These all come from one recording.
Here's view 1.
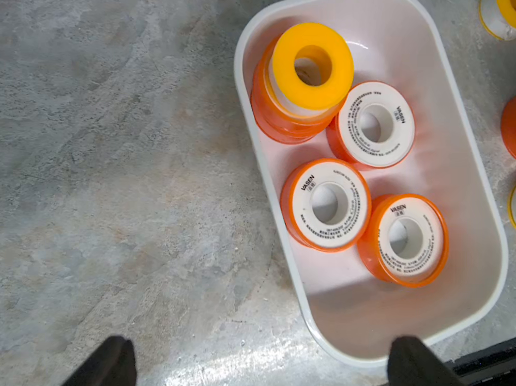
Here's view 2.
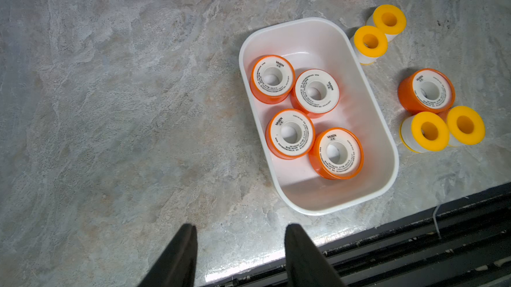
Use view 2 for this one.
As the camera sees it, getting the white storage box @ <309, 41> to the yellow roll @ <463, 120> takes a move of 23.6 cm to the right, 12.3 cm down and 1.8 cm back.
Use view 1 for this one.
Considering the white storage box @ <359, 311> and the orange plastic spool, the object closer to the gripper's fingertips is the white storage box.
